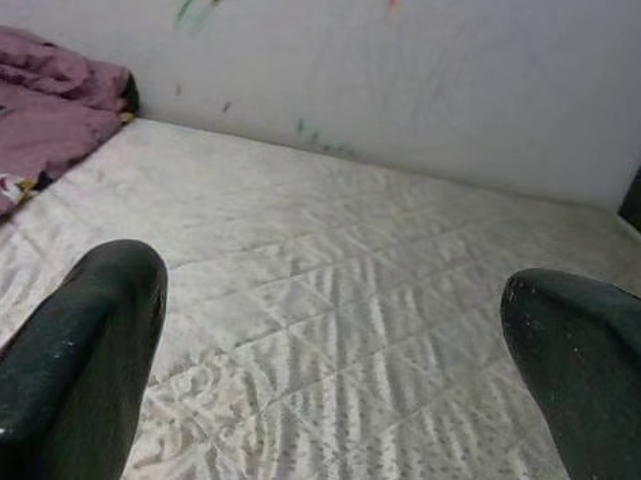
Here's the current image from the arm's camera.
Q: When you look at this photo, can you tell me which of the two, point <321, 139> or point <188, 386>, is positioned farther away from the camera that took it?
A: Point <321, 139>
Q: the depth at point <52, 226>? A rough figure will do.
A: About 83 centimeters
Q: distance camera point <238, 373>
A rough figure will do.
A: About 64 centimeters
